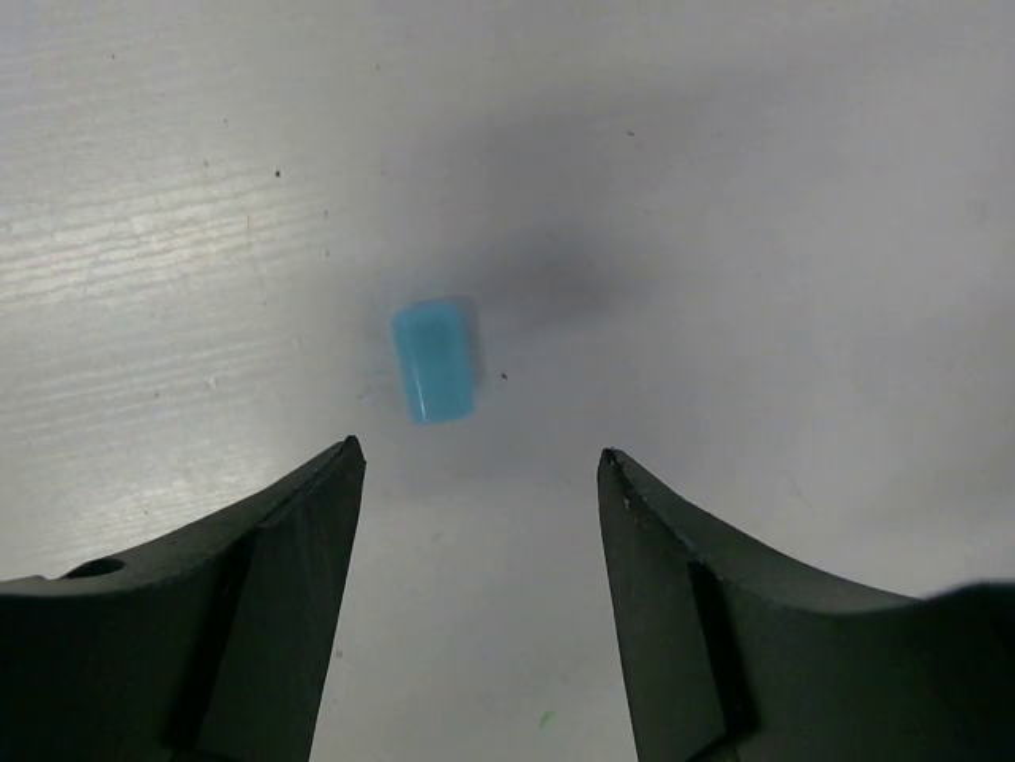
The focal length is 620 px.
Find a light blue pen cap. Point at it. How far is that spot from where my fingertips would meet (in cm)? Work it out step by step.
Where the fingertips would meet: at (480, 459), depth ≈ 14.9 cm
Light blue pen cap: at (432, 340), depth ≈ 21.1 cm
Forward = object depth - fingertip depth = 21.1 - 14.9 = 6.2 cm
Right of the fingertips ≈ -1.9 cm
Down from the fingertips ≈ -3.3 cm
Straight-line distance = √(forward² + right² + down²) = √(6.2² + (-1.9)² + (-3.3)²) = 7.3 cm
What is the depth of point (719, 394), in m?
0.259
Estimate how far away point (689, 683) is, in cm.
7.8
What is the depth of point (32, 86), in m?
0.180
